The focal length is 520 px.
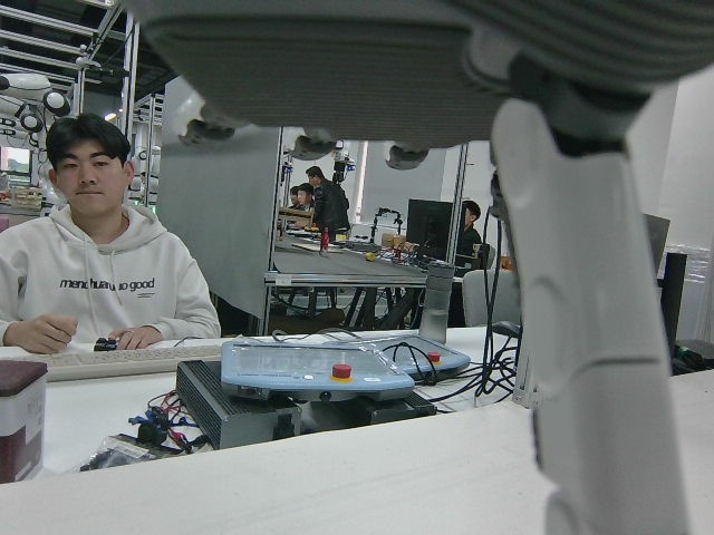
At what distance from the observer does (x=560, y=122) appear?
0.247ft

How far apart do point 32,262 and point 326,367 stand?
0.858 meters

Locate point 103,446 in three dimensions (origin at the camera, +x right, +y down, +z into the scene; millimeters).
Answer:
(-325, 230, 654)

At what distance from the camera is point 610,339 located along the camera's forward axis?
73 mm

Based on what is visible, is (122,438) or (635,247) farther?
(122,438)

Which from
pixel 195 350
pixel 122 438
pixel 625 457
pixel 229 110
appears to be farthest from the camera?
pixel 195 350

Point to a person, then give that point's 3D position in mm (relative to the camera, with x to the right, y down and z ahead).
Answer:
[95, 266], at (-664, 4, 1299)

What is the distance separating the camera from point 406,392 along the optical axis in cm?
81.6

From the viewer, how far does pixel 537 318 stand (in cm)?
8.1

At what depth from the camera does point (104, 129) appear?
123.8 cm

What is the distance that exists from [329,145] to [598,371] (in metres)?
0.140

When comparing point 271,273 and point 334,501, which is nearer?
point 334,501

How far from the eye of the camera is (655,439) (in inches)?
2.79

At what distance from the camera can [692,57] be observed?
7.1cm

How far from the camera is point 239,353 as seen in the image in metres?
0.859

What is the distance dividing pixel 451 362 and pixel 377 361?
0.319 meters

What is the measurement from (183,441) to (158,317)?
728mm

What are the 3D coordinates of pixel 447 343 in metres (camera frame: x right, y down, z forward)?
(0.249, 0.218, 1.434)
